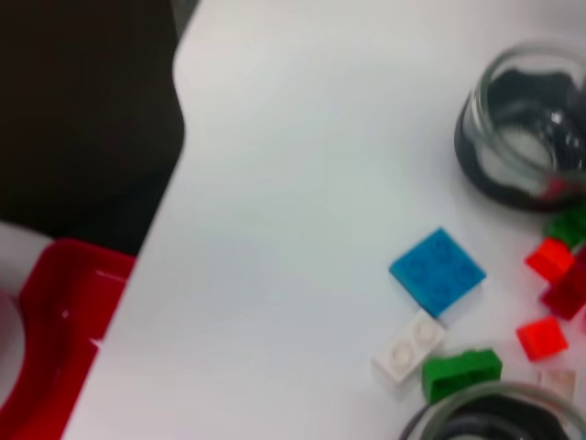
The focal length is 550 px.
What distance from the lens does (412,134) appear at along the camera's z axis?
0.951 feet

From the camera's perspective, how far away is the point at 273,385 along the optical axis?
236 millimetres

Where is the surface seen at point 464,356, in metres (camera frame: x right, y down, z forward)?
(0.070, 0.056, 0.236)

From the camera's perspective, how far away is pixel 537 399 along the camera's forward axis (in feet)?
0.748

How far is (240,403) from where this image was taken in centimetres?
23.2

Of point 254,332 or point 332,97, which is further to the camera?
point 332,97

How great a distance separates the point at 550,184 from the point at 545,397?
92 millimetres

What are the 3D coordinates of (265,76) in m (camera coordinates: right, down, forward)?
(-0.017, -0.079, 0.299)

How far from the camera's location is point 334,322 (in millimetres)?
249

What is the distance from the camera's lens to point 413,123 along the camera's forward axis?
29.2cm

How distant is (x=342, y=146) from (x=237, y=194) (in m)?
0.060

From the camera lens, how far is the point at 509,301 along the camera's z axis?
0.257m

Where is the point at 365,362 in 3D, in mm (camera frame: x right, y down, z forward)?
(29, 60, 242)

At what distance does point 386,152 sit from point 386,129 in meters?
0.014

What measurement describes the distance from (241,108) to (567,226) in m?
0.170

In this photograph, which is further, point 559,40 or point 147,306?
point 559,40

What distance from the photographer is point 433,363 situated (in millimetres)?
233

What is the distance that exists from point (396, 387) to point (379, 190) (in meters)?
0.094

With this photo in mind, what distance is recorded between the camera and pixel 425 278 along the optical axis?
0.820 feet

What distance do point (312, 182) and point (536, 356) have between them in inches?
5.03

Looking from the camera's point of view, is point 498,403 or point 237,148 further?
point 237,148
